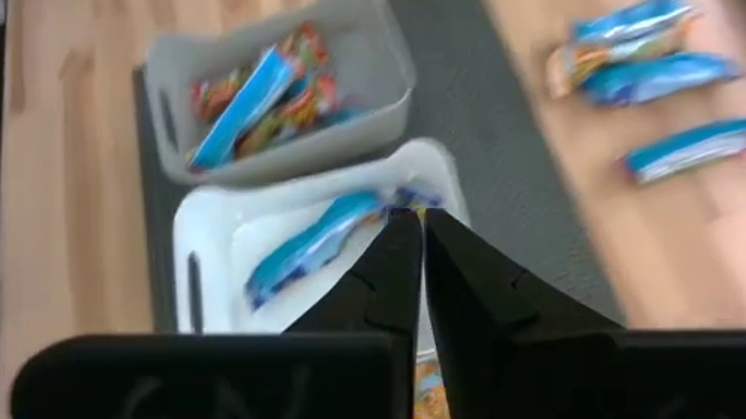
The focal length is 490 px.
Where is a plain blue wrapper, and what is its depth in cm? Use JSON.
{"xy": [628, 84], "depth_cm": 41.1}
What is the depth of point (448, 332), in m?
0.085
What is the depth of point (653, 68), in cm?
41.0
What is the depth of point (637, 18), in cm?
43.2
